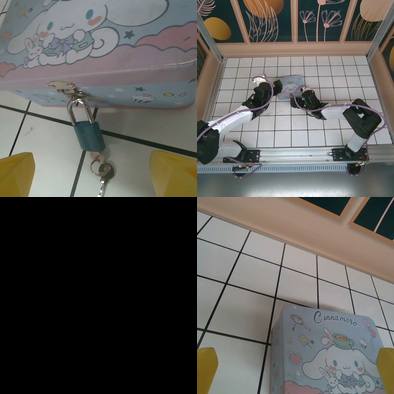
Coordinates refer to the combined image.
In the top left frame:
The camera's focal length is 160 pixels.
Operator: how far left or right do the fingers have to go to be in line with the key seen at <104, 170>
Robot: right: 12 mm
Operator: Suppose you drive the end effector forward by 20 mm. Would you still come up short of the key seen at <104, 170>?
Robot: yes
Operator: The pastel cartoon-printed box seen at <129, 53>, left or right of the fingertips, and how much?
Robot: right: 19 mm
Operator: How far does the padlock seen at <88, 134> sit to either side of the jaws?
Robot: left: 2 mm
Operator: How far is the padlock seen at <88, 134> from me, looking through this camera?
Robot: about 134 mm
